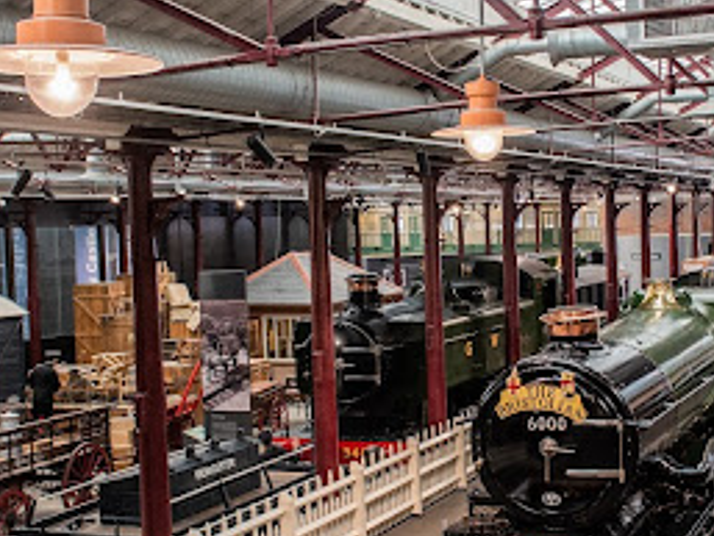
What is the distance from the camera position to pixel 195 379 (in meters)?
23.7

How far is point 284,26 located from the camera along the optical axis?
46.6 ft

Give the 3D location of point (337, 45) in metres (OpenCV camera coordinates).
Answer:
(-0.15, -1.91, 10.27)

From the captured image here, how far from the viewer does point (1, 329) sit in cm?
2315

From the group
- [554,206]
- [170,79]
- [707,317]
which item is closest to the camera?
[170,79]

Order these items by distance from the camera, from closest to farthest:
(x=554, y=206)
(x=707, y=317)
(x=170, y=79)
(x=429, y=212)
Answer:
(x=170, y=79) < (x=707, y=317) < (x=429, y=212) < (x=554, y=206)

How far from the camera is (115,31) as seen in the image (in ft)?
35.3

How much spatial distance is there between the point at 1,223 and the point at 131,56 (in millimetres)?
27408

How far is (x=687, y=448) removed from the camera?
13.1 meters

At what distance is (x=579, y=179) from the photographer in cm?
2863

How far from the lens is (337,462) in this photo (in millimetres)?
17146

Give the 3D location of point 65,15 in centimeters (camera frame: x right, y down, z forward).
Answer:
(-129, -113, 542)

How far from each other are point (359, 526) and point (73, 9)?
10.7 meters

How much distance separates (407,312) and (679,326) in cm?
780

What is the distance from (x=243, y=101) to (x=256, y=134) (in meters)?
1.71

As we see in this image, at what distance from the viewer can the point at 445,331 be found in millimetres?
21809

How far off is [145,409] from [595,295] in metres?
24.8

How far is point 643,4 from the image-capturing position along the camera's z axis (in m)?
10.8

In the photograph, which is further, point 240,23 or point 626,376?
point 240,23

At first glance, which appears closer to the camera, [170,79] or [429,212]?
[170,79]

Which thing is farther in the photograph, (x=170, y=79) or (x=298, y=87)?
(x=298, y=87)

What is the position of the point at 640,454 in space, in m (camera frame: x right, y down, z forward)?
(2.63, 1.72, 10.75)

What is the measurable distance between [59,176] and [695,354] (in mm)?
17417
